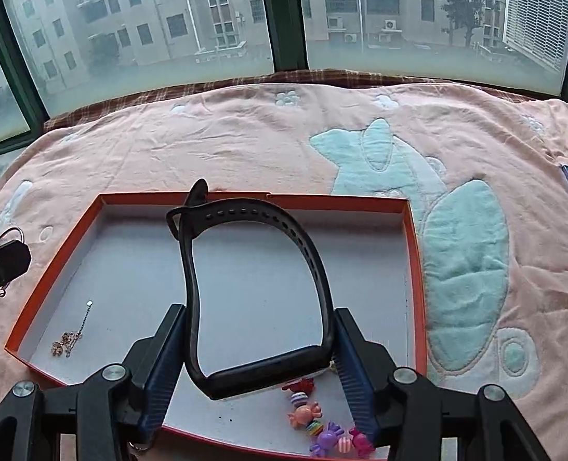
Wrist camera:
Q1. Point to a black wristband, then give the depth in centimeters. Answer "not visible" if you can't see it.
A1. (251,211), 14.2 cm

